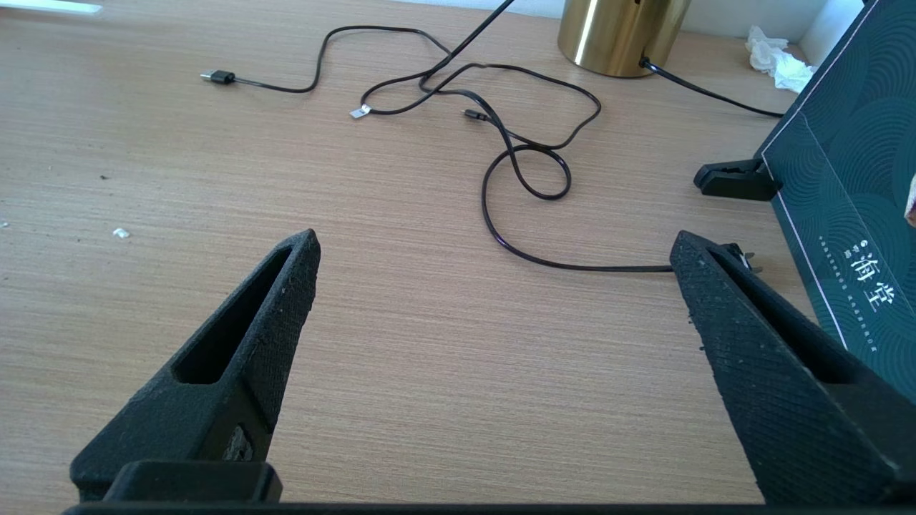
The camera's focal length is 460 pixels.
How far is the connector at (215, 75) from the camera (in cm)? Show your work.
Real span ~ 3.3 cm
Endpoints: (201, 73), (235, 79)
Span in pixels = sqrt((235 - 201)**2 + (79 - 73)**2) = 35 px
Depth = focal length * real span / span in pixels = 460 * 3.3 / 35 = 43.4 cm
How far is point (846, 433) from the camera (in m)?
0.065
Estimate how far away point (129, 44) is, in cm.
45.5
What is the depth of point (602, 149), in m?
0.403
